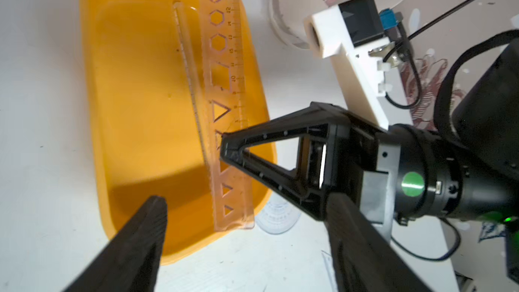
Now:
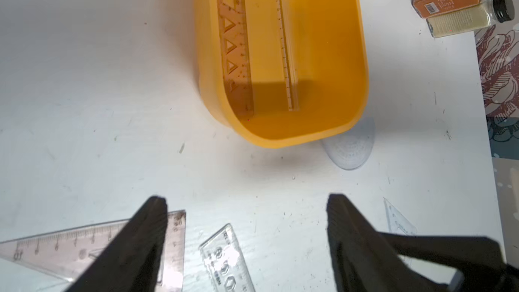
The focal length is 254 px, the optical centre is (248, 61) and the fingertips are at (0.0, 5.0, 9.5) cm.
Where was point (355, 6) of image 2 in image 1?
[258, 84]
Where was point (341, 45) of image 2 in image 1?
[251, 122]
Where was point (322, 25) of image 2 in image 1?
[235, 101]
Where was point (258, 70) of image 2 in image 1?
[173, 161]
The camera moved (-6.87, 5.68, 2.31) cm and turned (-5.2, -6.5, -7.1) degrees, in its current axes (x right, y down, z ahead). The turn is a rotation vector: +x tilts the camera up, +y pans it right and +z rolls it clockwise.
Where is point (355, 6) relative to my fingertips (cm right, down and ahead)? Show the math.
Match in image 1: (258, 84)
Lens distortion: small
With the camera's turn undone = (258, 84) rotated by (5.2, 6.5, 7.1) degrees = (285, 64)
Shift in x = 285 - 355 = -70 px
Pixels from centre = 285 - 248 = 37 px
Depth = (focal length × move right - pixels from centre × move ahead) / shift = (254 × (-6.87) - 37 × 2.31) / (-70) = (-1744.98 - 85.47) / (-70) = -1830.45 / (-70) = 26.1 cm
Right of the camera ≈ 11.0 cm
Down from the camera ≈ -5.2 cm
From the fingertips = (right, down, depth) - fingertips = (11.0, -5.2, 26.1) - (0.0, 5.0, 9.5) = (11.0, -10.2, 16.6) cm
Between the fingers? no
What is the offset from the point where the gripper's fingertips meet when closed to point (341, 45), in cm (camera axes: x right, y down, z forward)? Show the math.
Match in image 1: (251, 122)
Lens distortion: small
With the camera's turn undone = (251, 122) rotated by (5.2, 6.5, 7.1) degrees = (274, 100)
Shift in x = 274 - 341 = -67 px
Pixels from centre = 274 - 248 = 26 px
Depth = (focal length × move right - pixels from centre × move ahead) / shift = (254 × (-6.87) - 26 × 2.31) / (-67) = (-1744.98 - 60.06) / (-67) = -1805.04 / (-67) = 26.9 cm
Right of the camera = (x - centre x) × depth / focal length = (341 - 248) × 26.9 / 254 = 9.8 cm
Down from the camera = (y - centre y) × depth / focal length = (45 - 61) × 26.9 / 254 = -1.7 cm
From the fingertips = (right, down, depth) - fingertips = (9.8, -1.7, 26.9) - (0.0, 5.0, 9.5) = (9.8, -6.7, 17.4) cm
Between the fingers? no
